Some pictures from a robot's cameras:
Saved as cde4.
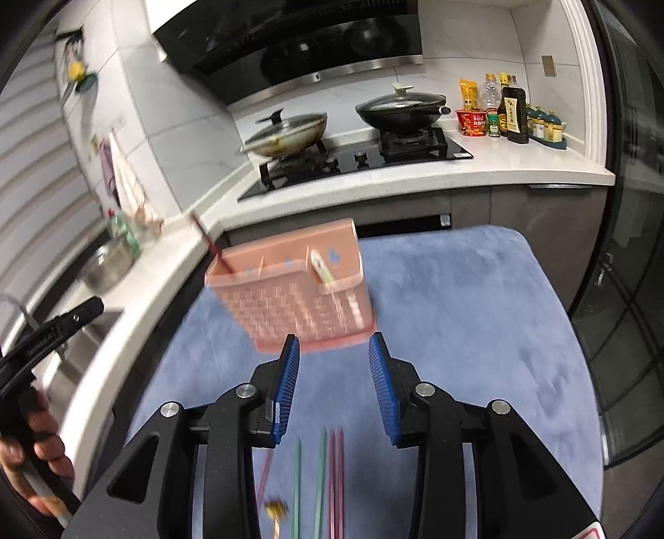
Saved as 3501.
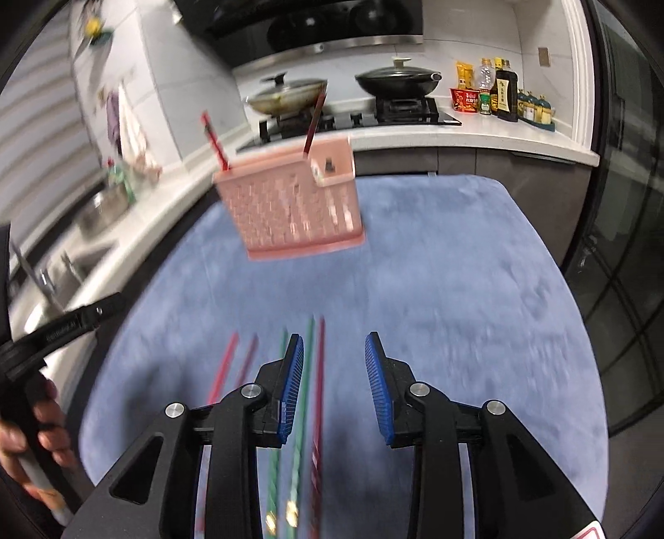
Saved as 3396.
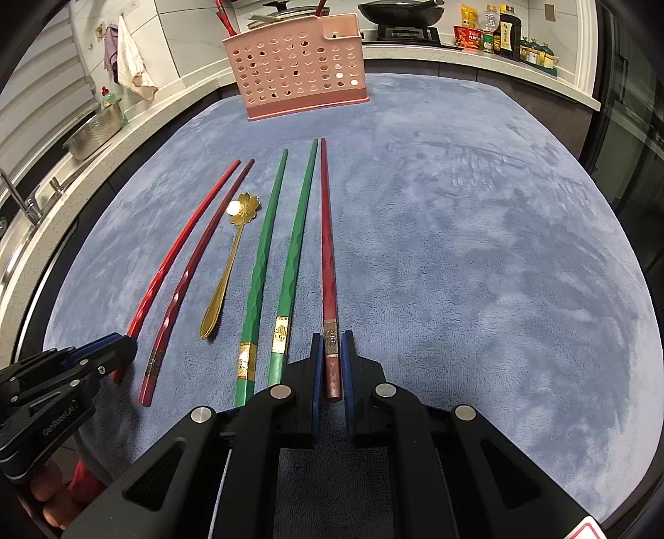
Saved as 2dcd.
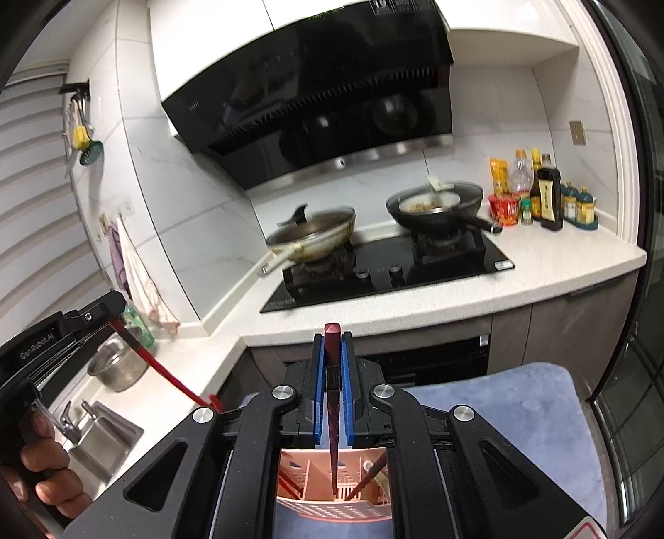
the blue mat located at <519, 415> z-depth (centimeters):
29
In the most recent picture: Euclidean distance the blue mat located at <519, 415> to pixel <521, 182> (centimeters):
91
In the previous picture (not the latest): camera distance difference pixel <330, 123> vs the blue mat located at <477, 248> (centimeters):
13
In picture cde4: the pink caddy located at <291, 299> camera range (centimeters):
29
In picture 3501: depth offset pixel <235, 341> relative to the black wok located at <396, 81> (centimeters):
-34
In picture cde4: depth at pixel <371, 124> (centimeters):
76
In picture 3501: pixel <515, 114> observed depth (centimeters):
66
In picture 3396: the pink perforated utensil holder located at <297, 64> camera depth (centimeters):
25
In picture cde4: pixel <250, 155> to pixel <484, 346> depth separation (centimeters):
89
